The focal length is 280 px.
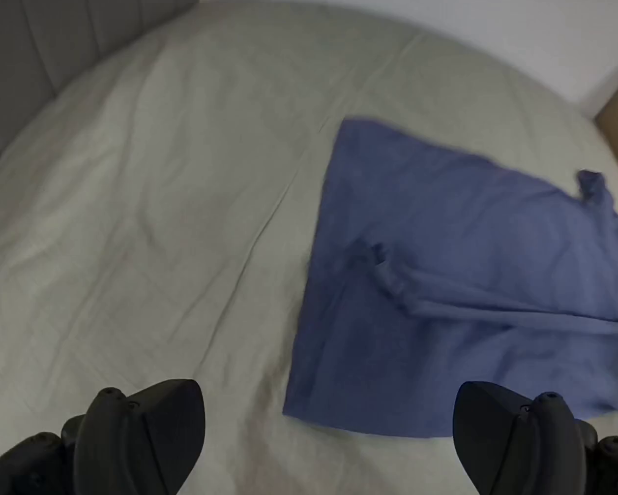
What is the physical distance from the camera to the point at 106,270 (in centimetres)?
20.3

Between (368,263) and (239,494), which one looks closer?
(239,494)

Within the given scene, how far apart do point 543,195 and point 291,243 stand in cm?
35.9

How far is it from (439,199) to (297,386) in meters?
0.225

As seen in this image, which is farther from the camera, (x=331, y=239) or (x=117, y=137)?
(x=117, y=137)

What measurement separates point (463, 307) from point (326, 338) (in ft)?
0.401

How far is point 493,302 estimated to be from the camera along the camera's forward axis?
0.708ft

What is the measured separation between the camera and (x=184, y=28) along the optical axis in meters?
0.454

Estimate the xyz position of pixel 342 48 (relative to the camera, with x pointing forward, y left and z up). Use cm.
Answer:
(42.2, -5.4, 36.0)

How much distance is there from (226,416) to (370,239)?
0.180 metres

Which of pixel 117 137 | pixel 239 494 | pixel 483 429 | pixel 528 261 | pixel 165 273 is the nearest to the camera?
pixel 483 429

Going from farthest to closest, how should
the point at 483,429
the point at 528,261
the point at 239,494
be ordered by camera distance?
the point at 528,261
the point at 239,494
the point at 483,429

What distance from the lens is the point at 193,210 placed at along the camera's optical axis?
23.7 cm

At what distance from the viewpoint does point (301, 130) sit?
29.6 centimetres

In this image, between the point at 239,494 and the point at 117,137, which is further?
the point at 117,137

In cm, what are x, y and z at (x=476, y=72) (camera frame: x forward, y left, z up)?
(47.7, -37.0, 40.5)

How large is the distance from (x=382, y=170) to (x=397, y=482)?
0.283m

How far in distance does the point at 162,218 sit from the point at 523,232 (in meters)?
0.381

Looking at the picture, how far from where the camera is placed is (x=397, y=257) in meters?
0.230

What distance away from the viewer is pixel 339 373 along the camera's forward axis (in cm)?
18.4

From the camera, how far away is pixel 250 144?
0.279 metres

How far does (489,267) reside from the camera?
0.234 metres

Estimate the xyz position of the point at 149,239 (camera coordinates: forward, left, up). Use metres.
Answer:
(0.220, 0.139, 0.007)
